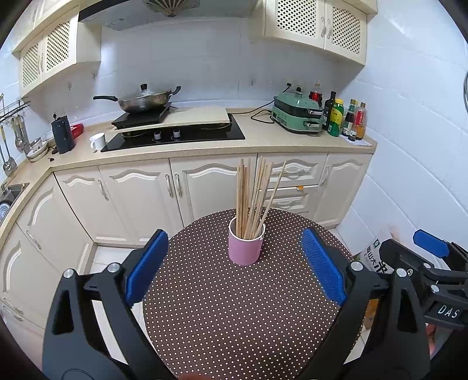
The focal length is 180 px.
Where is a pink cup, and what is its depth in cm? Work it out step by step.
Pixel: (244, 252)
Opposite edges: (228, 238), (261, 246)
Span in pixels = √((261 − 228)² + (246 − 238)²) = 34 px
Physical span ≈ 7.4 cm
Depth = focal length × physical span / span in pixels = 180 × 7.4 / 34 = 39.2 cm
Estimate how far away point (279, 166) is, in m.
0.87
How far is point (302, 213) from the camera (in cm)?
112.0
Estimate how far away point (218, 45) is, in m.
0.93
